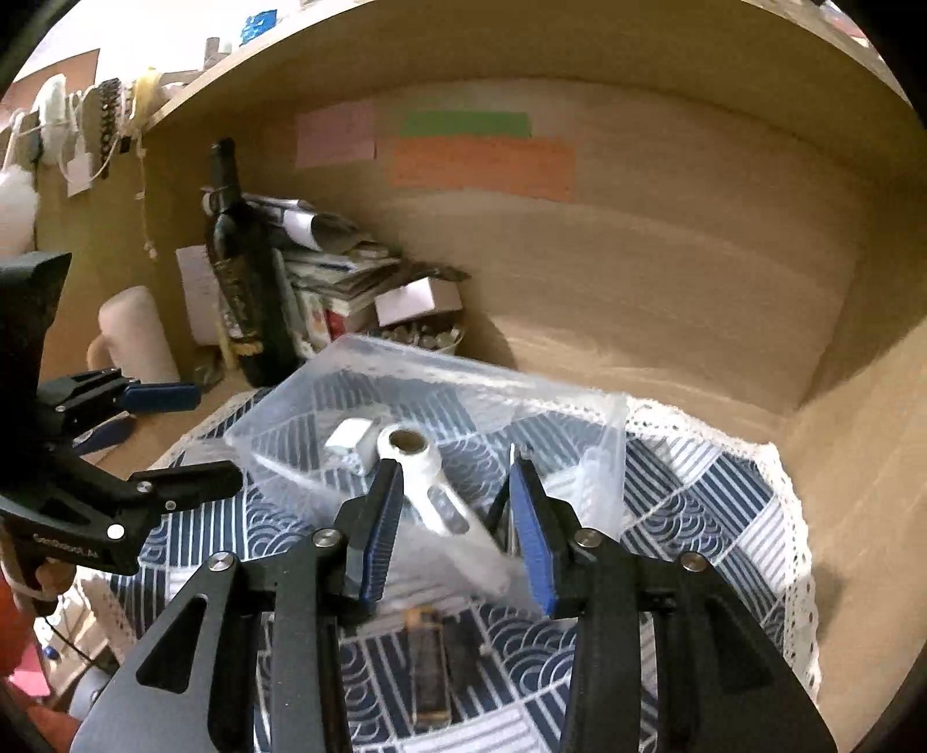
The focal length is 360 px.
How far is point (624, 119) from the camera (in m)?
0.23
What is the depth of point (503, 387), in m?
0.34
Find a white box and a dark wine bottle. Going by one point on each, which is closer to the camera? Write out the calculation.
White box: at (426, 296), depth ≈ 35.5 cm
Dark wine bottle: at (236, 236), depth ≈ 29.2 cm
Depths: 29.2 < 35.5
Closer to the camera: dark wine bottle
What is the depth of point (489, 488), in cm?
27.6
